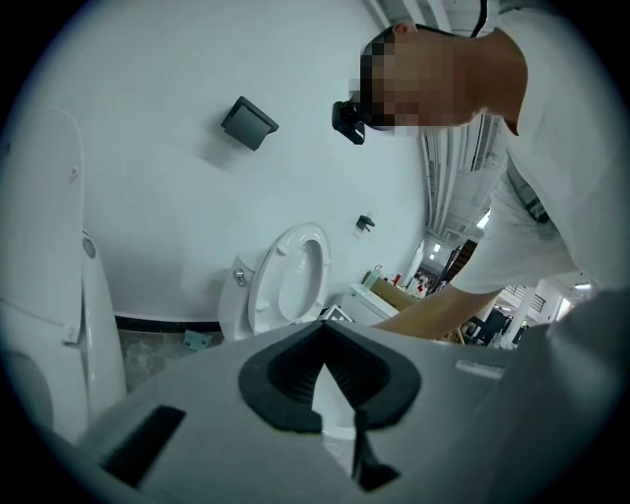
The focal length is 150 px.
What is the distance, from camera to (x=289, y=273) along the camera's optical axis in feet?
1.81

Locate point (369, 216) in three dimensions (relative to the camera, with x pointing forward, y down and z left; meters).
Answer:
(1.352, -0.312, -0.487)

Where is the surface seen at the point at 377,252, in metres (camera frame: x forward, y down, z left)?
(1.863, 0.046, -0.773)

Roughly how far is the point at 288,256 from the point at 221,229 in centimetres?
35.8

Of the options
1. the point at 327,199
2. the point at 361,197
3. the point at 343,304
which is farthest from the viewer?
the point at 343,304

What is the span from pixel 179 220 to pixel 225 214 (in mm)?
189

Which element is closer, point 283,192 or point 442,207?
point 283,192

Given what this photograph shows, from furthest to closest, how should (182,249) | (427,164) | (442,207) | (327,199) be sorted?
1. (442,207)
2. (427,164)
3. (327,199)
4. (182,249)

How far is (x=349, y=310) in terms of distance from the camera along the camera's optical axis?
129.0 centimetres

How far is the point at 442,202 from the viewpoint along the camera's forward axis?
2.45 metres

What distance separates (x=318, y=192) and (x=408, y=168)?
56.76 inches

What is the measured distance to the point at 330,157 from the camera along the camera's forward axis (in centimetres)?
78.7

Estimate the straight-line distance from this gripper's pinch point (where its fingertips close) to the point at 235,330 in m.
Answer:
0.48

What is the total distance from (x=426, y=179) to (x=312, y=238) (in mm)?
2739

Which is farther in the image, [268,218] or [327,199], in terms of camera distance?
[327,199]

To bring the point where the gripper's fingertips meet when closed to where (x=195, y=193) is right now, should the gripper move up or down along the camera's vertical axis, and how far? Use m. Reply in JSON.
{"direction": "up", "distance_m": 0.264}

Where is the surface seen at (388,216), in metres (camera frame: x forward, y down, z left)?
(1.646, -0.390, -0.829)

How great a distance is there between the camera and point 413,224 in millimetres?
2663

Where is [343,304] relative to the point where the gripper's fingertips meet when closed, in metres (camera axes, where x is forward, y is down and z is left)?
(1.228, 0.470, -0.226)

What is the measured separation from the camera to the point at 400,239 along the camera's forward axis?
2.35m

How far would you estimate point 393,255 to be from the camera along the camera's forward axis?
7.981 ft

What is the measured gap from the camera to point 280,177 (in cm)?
65.6

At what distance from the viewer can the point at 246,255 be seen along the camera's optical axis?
53.3cm

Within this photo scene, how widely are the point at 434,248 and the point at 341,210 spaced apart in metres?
4.93

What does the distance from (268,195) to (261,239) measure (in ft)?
0.74

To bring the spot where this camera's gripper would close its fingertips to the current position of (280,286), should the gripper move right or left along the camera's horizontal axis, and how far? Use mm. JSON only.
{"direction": "left", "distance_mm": 129}

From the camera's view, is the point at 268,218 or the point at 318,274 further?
the point at 268,218
